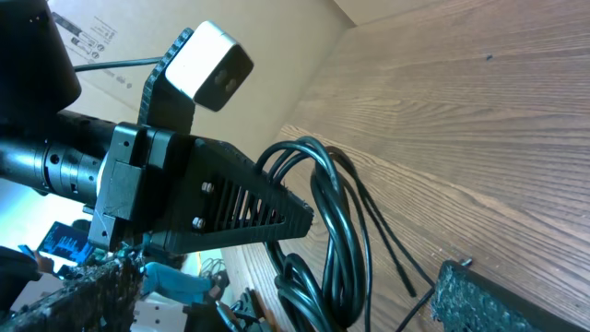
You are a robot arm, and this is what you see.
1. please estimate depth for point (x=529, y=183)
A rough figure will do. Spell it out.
thirty-three centimetres
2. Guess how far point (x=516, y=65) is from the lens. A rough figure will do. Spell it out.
forty-two centimetres
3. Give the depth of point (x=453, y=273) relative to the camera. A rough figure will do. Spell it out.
nine centimetres
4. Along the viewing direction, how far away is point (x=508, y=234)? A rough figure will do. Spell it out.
thirty-two centimetres
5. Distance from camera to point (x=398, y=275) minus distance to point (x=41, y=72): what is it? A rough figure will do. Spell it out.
twenty-four centimetres
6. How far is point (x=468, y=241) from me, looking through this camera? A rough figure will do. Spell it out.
thirty-five centimetres
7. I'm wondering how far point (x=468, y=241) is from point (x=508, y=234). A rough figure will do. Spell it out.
four centimetres
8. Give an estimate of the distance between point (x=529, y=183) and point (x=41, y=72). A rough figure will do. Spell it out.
forty-three centimetres
